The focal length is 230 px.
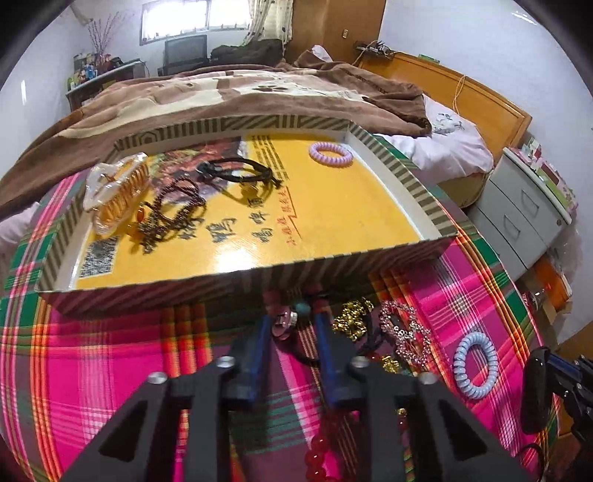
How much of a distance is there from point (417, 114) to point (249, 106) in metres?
0.722

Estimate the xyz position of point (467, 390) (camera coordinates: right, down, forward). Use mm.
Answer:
(119, 89, 102)

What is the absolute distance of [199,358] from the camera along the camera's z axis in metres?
0.111

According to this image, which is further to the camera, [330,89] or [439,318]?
[330,89]

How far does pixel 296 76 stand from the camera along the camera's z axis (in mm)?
984

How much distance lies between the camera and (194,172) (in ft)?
0.678

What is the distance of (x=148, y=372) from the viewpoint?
0.326 feet

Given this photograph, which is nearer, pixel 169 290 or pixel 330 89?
pixel 169 290

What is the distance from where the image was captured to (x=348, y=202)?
0.670 ft

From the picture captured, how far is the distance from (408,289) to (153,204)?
0.214 metres

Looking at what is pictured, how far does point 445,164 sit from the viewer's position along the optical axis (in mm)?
547

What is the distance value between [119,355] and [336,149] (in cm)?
30.4

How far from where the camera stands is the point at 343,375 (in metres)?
0.073

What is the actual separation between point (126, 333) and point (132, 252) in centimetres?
6.4

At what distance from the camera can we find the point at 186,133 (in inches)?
9.28

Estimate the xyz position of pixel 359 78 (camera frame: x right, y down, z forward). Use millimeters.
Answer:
(391, -1088, 1003)

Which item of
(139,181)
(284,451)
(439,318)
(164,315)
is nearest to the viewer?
(284,451)
